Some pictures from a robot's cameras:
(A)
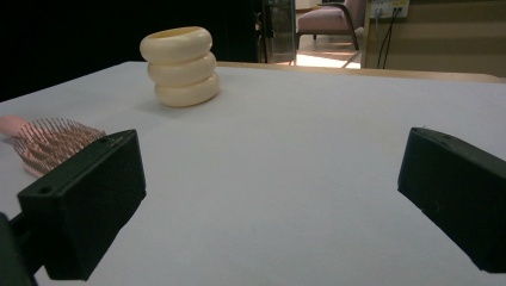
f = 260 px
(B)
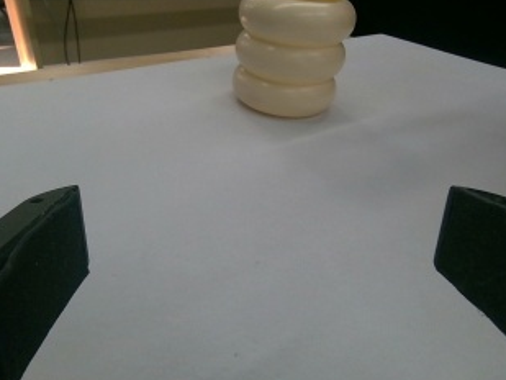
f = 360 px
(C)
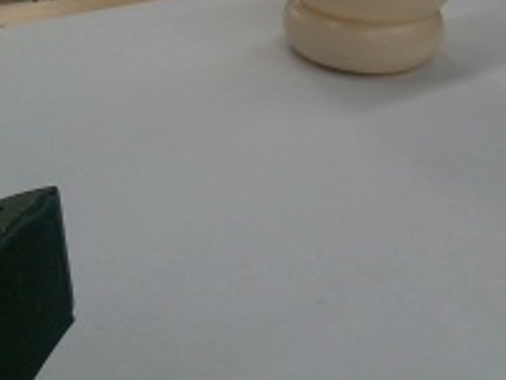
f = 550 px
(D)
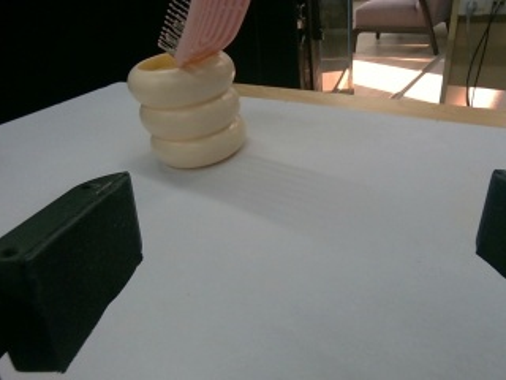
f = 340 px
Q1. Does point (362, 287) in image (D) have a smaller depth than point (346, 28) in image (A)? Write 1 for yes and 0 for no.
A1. 1

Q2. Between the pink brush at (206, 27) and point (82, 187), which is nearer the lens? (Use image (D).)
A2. point (82, 187)

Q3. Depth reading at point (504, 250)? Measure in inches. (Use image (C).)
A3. 8

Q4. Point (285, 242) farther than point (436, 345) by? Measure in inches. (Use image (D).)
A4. 3

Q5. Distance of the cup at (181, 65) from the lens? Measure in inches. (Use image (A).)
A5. 14

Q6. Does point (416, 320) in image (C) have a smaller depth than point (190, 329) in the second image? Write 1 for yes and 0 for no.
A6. 0

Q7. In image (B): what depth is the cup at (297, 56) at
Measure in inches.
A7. 12

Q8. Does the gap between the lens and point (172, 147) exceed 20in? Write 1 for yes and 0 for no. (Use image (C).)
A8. 0

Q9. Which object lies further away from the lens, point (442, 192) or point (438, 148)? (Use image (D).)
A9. point (438, 148)

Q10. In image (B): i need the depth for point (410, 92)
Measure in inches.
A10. 17

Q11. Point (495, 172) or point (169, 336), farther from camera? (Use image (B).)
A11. point (495, 172)

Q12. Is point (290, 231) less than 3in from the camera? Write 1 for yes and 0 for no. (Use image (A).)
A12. 0

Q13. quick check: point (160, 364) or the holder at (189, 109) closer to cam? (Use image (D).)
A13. point (160, 364)

